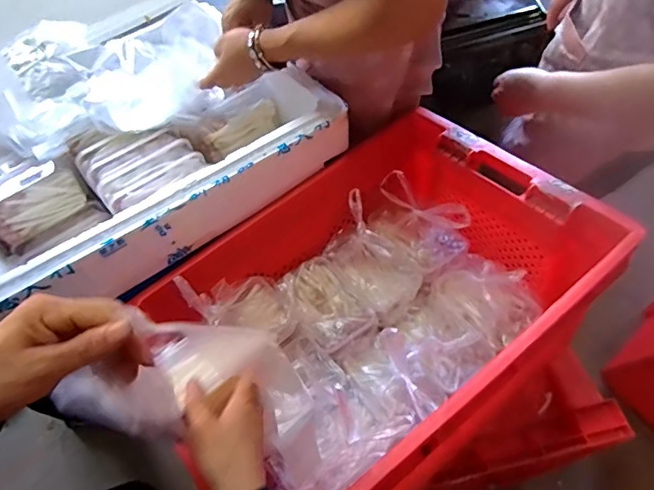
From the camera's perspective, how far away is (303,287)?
2.826ft

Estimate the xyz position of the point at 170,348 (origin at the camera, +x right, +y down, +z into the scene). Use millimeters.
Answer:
(-186, 123, 588)

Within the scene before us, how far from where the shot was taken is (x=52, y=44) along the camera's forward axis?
847 millimetres

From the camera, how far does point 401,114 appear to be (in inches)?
33.73

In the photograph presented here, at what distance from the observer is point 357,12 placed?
0.597 metres

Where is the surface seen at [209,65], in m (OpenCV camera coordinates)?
(-0.187, -0.286, 0.789)

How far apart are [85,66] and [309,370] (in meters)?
0.652

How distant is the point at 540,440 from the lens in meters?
0.822

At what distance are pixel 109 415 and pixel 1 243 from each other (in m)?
0.494

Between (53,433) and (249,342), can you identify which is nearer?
(249,342)

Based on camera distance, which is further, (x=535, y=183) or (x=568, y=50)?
(x=568, y=50)

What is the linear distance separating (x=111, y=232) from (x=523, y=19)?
4.726 ft

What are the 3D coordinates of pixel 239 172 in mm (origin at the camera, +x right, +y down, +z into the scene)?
(-125, -104, 711)

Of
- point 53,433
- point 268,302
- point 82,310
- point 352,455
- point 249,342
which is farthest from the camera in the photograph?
point 53,433

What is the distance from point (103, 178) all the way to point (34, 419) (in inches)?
36.97

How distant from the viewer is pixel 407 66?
2.502 ft

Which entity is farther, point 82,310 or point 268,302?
point 268,302

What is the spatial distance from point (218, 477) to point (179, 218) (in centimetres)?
38.6

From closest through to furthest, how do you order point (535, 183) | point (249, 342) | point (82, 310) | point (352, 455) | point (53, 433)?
point (82, 310) → point (249, 342) → point (352, 455) → point (535, 183) → point (53, 433)

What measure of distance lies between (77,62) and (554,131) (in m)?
0.877

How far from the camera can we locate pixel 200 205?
700mm

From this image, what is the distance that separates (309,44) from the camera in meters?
0.659

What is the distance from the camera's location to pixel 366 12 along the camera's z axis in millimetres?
590
